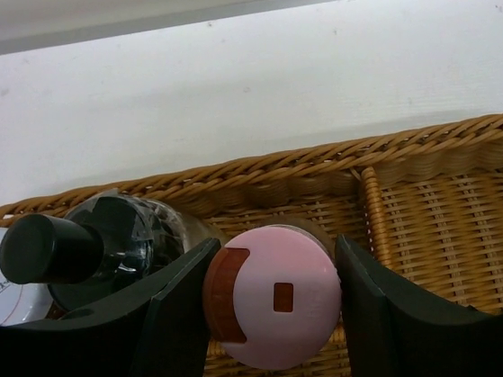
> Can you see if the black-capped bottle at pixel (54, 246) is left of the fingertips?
yep
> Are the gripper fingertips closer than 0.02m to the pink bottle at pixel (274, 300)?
nope
